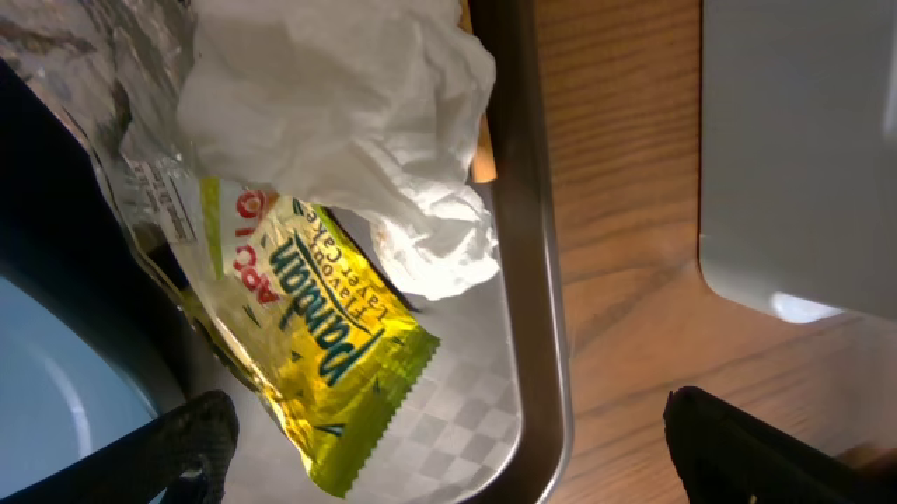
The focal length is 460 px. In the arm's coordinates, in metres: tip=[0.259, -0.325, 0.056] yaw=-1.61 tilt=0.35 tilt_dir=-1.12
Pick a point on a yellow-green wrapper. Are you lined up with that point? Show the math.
Yellow-green wrapper: at (330, 329)
Spot straight below the gripper: (400, 319)
Offset right in the picture ≈ -0.021 m
Offset up in the picture ≈ 0.005 m (as if seen from straight overhead; perspective puts the point's pixel below the landing spot)
Picture right, in the arm's axes = (cos(yaw), sin(yaw)) = (cos(-1.61), sin(-1.61)) = (-0.039, -0.999)
Picture up, in the arm's axes = (-sin(yaw), cos(yaw)) = (0.999, -0.039)
Move = offset right * picture right + offset up * picture up = -0.021 * (-0.039, -0.999) + 0.005 * (0.999, -0.039) = (0.006, 0.021) m
New position = tip + move = (0.259, -0.325) + (0.006, 0.021) = (0.265, -0.304) m
Distance to move = sqrt(0.006^2 + 0.021^2) = 0.022 m
Lined up (within 0.02 m)? 0.022 >= 0.02, so no
